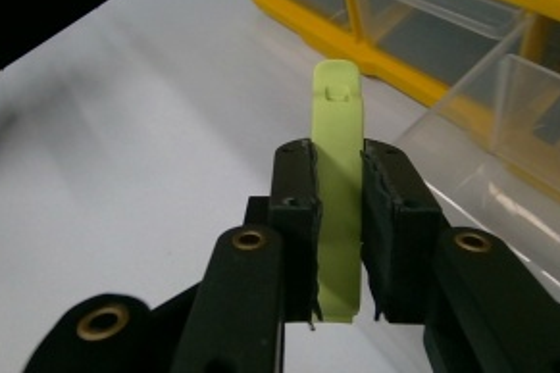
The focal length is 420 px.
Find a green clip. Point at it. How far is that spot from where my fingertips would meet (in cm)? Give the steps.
Where the fingertips would meet: at (326, 166), depth ≈ 11.2 cm
Green clip: at (337, 97), depth ≈ 9.3 cm
Ahead = object depth − fingertip depth = 9.3 − 11.2 = -1.9 cm
Right of the fingertips ≈ 0.1 cm
Down from the fingertips ≈ -1.7 cm
Total distance = √(ahead² + right² + down²) = √((-1.9)² + 0.1² + (-1.7)²) = 2.6 cm
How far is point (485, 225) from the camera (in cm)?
23.0
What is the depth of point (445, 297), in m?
0.066
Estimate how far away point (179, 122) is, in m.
0.348
